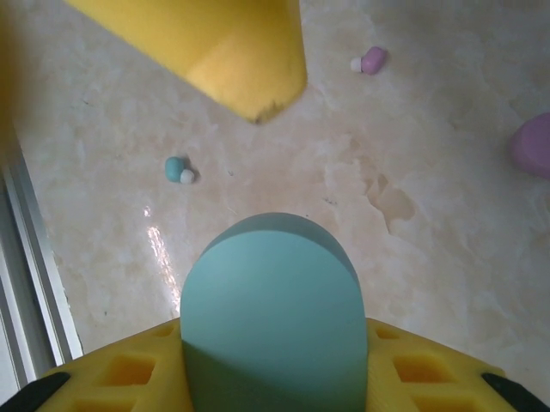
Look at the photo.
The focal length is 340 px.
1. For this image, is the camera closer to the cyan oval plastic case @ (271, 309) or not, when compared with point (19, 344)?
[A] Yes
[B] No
[A] Yes
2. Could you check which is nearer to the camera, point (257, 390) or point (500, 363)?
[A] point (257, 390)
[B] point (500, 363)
[A] point (257, 390)
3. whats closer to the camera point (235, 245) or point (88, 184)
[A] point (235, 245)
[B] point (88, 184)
[A] point (235, 245)
